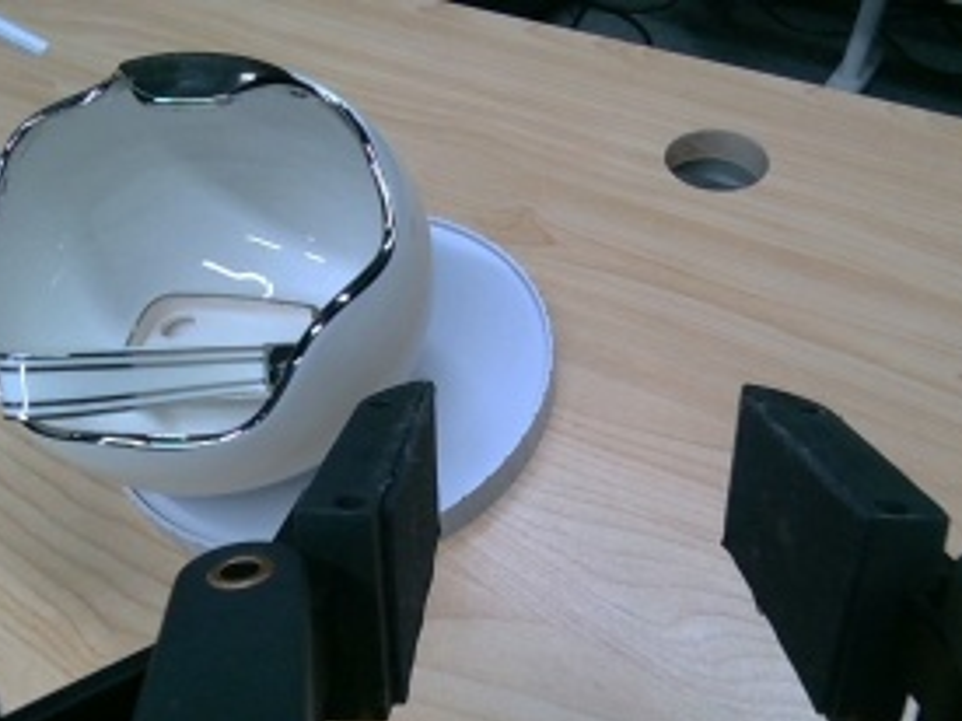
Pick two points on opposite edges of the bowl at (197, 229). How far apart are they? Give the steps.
True size ≈ 12.4 cm
Edges: (28, 429), (356, 114)
Size in pixels = √((356 − 28)² + (429 − 114)²) = 455 px
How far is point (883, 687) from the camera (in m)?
0.079
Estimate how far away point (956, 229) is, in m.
0.334
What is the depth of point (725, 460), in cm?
26.8
